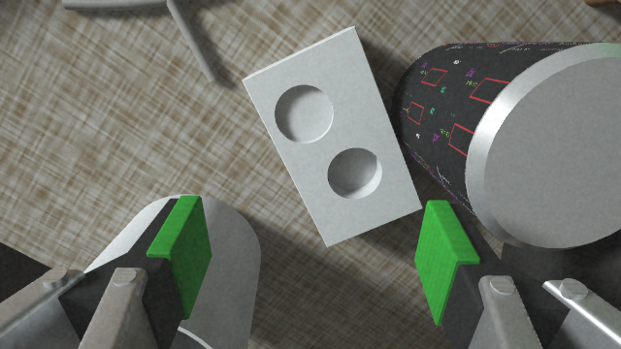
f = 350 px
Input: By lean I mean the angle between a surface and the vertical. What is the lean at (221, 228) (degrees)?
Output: 0 degrees
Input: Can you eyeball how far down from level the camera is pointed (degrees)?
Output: 69 degrees
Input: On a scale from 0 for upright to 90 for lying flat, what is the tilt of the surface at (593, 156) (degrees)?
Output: 90 degrees
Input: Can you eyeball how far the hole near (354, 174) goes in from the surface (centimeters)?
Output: 1.3 cm
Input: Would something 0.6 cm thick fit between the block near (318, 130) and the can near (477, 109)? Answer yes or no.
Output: no
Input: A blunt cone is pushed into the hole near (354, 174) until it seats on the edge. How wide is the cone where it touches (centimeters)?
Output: 3.1 cm
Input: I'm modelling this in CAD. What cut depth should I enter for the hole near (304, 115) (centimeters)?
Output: 0.4 cm
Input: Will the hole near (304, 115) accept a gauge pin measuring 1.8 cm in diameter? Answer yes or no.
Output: yes
